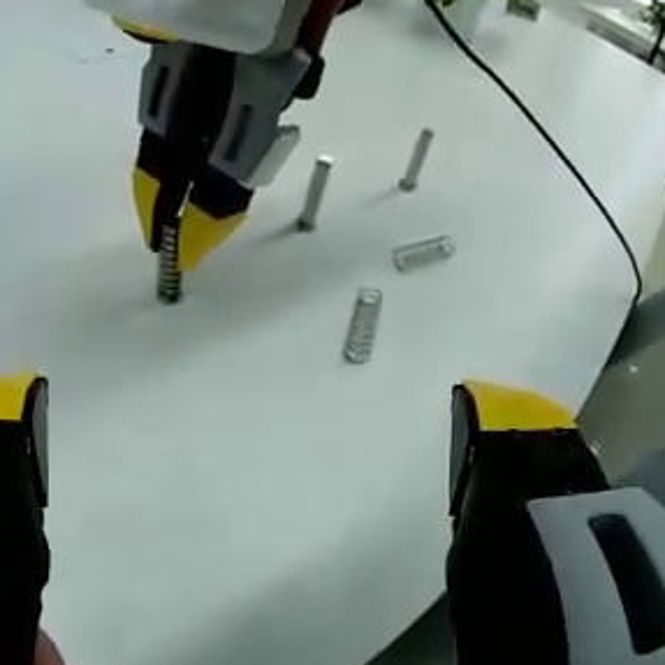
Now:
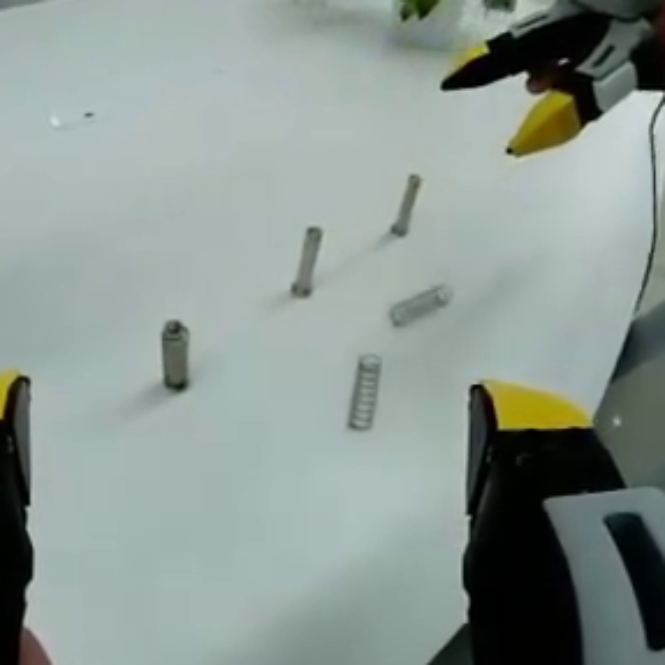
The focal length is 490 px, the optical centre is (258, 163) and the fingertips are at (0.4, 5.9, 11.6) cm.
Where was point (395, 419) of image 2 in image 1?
[393, 356]
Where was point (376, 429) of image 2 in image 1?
[373, 364]
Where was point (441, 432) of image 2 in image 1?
[435, 375]
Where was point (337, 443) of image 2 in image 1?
[333, 378]
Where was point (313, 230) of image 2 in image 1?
[322, 163]
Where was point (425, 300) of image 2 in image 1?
[429, 247]
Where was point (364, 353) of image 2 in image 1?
[364, 287]
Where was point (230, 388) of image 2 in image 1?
[226, 309]
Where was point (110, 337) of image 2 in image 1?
[105, 254]
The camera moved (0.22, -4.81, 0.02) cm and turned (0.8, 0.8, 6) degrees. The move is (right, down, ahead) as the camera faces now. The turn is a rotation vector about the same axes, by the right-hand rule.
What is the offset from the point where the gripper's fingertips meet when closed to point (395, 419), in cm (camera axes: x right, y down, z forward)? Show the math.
Match in image 1: (393, 356)
Lens distortion: too large to triangulate
Depth ~ 26.4 cm
Right of the camera ~ 8.4 cm
Down from the camera ~ 15.8 cm
Offset = (right, down, depth) - fingertips = (8.4, 15.8, 26.4) - (0.4, 5.9, 11.6) = (8.0, 9.9, 14.8) cm
Is that point where the fingertips would close? no
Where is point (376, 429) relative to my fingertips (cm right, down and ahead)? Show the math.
Match in image 1: (373, 364)
Lens distortion: too large to triangulate
Depth ~ 25.8 cm
Right of the camera ~ 7.1 cm
Down from the camera ~ 16.1 cm
Offset = (right, down, depth) - fingertips = (7.1, 16.1, 25.8) - (0.4, 5.9, 11.6) = (6.7, 10.2, 14.2) cm
Is that point where the fingertips would close? no
